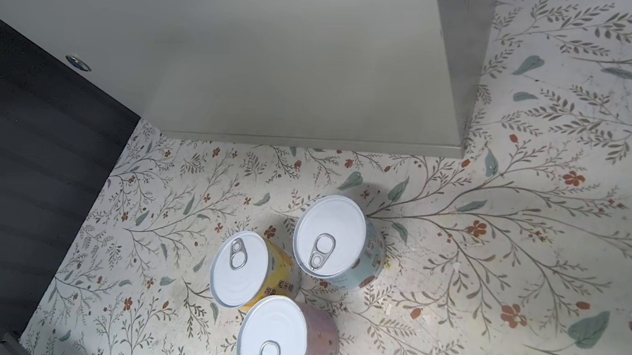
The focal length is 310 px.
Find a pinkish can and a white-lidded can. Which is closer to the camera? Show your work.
Pinkish can: pixel (287, 338), depth ~ 26.5 cm
White-lidded can: pixel (254, 271), depth ~ 30.7 cm
Compare the depths: 26.5 < 30.7
Closer to the camera: pinkish can
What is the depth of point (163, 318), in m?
0.42
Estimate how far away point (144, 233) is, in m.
0.51
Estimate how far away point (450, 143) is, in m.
0.31
